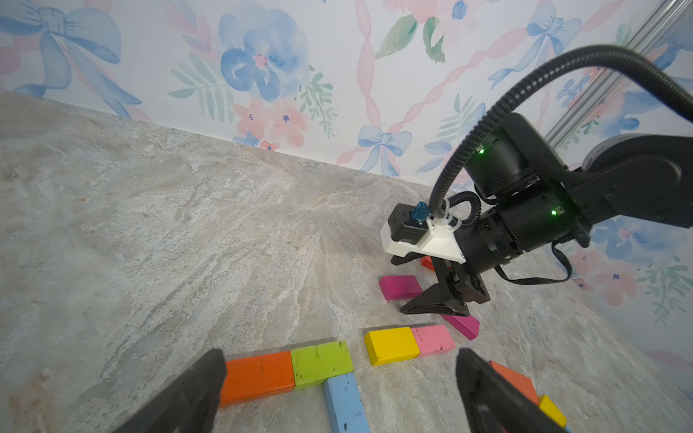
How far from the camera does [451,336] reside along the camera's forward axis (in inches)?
12.76

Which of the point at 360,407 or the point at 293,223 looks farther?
the point at 293,223

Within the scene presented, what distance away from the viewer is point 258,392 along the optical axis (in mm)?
195

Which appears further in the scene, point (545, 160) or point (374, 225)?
point (374, 225)

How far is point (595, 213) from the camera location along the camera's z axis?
0.20 meters

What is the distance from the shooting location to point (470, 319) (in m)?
0.34

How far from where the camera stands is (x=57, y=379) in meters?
0.17

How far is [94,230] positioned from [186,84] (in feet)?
0.91

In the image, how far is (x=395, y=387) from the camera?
0.824 ft

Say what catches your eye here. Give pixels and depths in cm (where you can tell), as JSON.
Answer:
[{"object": "orange block", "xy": [257, 376], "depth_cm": 20.2}, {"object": "green block", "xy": [322, 361], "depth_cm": 22.9}, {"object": "red block", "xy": [426, 262]}, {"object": "blue block", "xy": [345, 403], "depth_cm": 21.2}]

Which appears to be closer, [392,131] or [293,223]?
[293,223]

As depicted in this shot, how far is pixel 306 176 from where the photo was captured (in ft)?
1.54

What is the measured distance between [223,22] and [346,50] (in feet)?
0.67

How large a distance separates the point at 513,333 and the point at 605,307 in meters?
0.39

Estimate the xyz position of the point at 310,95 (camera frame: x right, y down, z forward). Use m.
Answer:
(-0.060, -0.226, 0.473)

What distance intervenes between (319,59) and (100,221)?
0.39 metres

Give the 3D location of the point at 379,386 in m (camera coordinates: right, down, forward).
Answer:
(0.039, 0.159, 0.246)

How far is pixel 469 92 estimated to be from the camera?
1.812 feet
